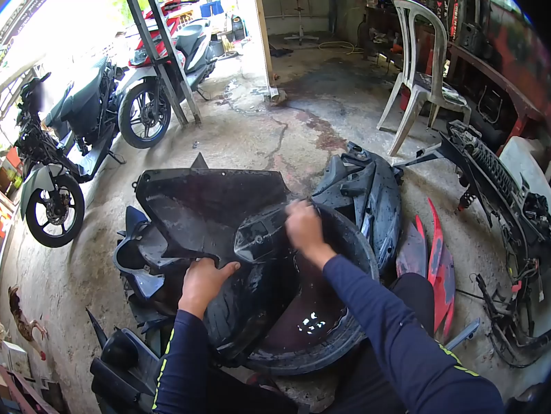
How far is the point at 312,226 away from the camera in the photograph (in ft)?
1.595

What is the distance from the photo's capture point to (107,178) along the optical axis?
123.9 centimetres

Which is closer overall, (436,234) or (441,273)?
(441,273)

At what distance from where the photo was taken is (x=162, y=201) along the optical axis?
37.5cm

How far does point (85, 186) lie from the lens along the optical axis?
1217 millimetres

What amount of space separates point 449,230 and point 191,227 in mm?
1066

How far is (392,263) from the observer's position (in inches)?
26.04

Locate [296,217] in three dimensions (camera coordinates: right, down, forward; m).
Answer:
(0.050, 0.025, 0.508)

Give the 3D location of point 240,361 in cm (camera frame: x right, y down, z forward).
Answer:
(-6.8, 31.6, 34.6)

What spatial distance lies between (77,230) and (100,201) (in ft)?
0.881

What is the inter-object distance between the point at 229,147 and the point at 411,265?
1.082m

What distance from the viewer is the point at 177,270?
54.7 centimetres

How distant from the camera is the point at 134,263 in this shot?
588 mm

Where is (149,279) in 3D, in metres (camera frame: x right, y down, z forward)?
(-0.354, 0.203, 0.495)

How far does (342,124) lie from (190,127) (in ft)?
3.265

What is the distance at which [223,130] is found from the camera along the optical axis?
1284mm

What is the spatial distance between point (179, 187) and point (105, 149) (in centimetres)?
136.6

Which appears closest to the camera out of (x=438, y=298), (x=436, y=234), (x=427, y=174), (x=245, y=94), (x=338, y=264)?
(x=338, y=264)

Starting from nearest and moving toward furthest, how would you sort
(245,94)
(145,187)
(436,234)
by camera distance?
1. (145,187)
2. (436,234)
3. (245,94)

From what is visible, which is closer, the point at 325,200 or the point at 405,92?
the point at 325,200

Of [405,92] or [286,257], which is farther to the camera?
[405,92]

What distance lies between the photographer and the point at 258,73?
1875 millimetres

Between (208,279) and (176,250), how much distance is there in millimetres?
89
